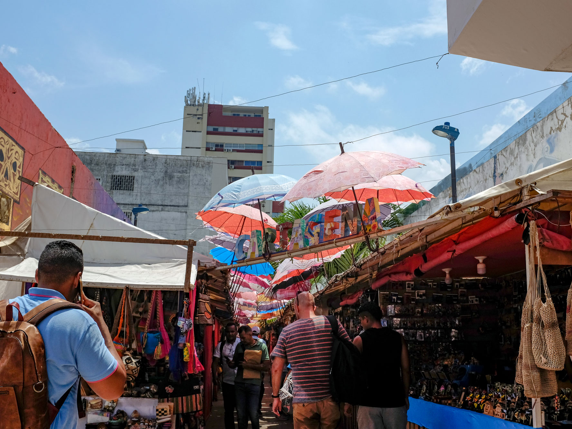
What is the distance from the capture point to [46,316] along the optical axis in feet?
8.13

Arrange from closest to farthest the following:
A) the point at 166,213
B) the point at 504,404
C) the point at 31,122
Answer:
the point at 504,404 → the point at 31,122 → the point at 166,213

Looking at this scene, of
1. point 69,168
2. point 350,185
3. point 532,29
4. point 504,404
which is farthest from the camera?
point 69,168

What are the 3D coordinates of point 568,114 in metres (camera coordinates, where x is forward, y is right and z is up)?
(9.69, 5.24, 1.85)

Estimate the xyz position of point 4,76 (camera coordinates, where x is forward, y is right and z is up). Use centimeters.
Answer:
(737, -388, 190)

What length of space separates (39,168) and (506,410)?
24.8 feet

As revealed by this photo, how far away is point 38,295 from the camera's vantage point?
2.67m

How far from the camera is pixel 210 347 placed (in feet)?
41.2

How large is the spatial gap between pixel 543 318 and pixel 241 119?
181 ft

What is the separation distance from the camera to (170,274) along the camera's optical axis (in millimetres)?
6341

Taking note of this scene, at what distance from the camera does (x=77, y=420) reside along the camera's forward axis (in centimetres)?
257

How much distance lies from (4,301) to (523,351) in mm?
3410

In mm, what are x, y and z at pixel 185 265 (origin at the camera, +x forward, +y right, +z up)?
(6757, -1282, -647)

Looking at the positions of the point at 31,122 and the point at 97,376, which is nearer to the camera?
the point at 97,376

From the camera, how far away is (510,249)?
6110 millimetres

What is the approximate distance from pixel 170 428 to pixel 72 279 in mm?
4300

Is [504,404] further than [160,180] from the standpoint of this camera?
No

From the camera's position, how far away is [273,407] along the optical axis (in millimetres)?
5182

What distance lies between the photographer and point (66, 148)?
33.2ft

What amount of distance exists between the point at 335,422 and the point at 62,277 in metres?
3.19

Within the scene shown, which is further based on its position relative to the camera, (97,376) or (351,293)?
(351,293)

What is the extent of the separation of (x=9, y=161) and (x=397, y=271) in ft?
18.7

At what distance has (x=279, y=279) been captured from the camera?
12.4 meters
